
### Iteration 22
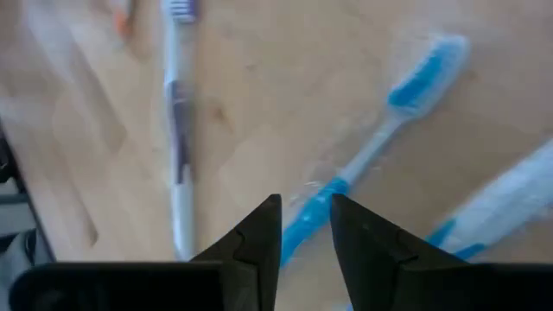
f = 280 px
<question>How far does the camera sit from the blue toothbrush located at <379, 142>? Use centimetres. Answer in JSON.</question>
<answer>{"answer_cm": 11.2}</answer>
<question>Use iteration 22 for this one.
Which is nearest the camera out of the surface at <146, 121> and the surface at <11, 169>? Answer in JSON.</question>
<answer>{"answer": "surface at <146, 121>"}</answer>

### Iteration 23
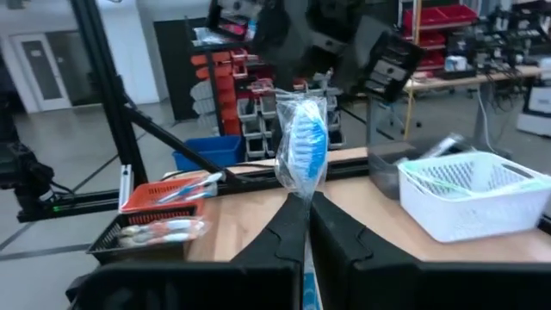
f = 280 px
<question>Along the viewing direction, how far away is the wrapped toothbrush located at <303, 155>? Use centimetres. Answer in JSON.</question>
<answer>{"answer_cm": 10.1}</answer>
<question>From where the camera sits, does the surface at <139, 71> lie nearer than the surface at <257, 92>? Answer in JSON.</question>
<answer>{"answer": false}</answer>
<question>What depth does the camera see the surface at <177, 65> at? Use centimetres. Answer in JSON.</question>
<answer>{"answer_cm": 454.1}</answer>

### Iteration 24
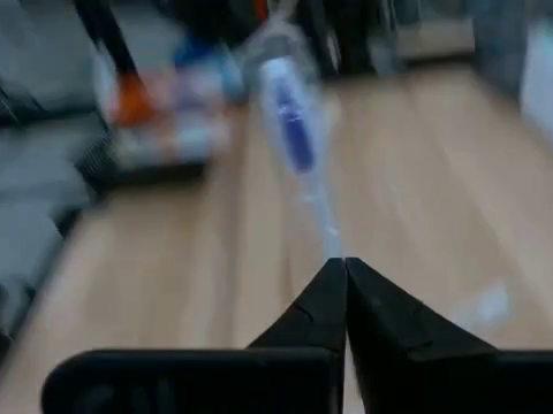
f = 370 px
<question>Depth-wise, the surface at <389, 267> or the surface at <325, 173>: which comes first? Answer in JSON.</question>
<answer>{"answer": "surface at <389, 267>"}</answer>

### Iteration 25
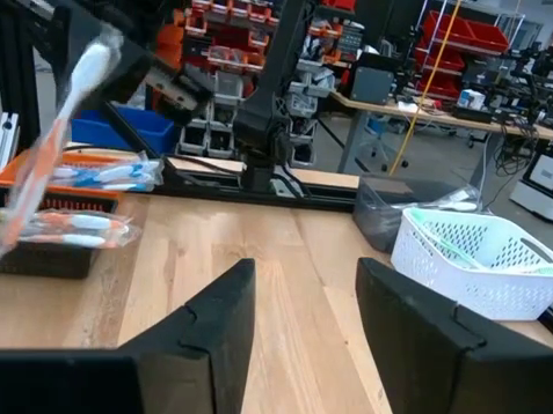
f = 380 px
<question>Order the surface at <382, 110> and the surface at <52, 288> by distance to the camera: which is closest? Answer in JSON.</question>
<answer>{"answer": "surface at <52, 288>"}</answer>
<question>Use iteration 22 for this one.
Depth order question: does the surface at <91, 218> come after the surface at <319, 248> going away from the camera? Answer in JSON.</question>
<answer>{"answer": true}</answer>
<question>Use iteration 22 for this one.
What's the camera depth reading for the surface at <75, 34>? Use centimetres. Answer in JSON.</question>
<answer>{"answer_cm": 24.0}</answer>
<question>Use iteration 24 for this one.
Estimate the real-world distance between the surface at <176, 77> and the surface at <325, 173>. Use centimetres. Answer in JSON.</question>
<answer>{"answer_cm": 27.7}</answer>
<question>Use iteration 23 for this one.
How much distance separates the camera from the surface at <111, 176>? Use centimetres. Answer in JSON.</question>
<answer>{"answer_cm": 293.3}</answer>
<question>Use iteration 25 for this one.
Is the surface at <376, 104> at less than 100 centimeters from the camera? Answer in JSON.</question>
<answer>{"answer": false}</answer>
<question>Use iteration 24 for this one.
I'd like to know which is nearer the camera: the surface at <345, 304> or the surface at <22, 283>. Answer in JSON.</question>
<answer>{"answer": "surface at <345, 304>"}</answer>
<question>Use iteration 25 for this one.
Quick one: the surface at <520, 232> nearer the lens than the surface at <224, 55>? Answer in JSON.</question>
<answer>{"answer": true}</answer>
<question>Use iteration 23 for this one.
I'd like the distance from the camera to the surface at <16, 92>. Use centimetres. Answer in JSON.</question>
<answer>{"answer_cm": 459.7}</answer>
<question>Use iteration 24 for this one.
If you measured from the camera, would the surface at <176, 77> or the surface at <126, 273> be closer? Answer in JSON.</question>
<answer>{"answer": "surface at <126, 273>"}</answer>
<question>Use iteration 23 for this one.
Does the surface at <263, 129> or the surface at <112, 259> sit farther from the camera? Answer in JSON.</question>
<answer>{"answer": "surface at <263, 129>"}</answer>
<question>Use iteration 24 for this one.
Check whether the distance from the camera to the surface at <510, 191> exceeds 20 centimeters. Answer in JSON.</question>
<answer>{"answer": true}</answer>
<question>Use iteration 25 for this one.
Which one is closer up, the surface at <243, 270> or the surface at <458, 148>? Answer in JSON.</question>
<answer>{"answer": "surface at <243, 270>"}</answer>
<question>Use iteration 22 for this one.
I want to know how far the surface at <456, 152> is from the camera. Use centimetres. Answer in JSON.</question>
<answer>{"answer_cm": 9.8}</answer>
